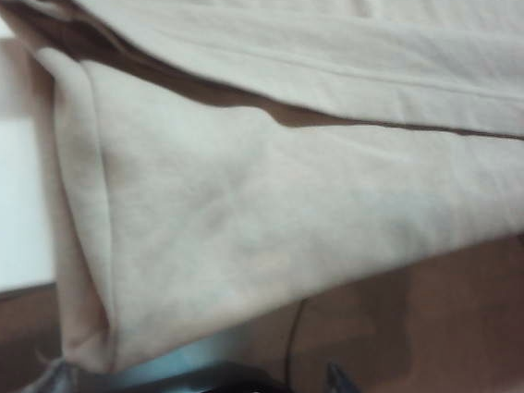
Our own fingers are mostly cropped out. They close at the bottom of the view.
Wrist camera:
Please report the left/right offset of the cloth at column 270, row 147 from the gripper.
Right: 2.2 cm.
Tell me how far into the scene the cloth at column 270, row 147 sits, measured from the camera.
16.7 cm.
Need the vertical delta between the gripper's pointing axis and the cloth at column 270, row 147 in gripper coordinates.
Up: 2.0 cm.
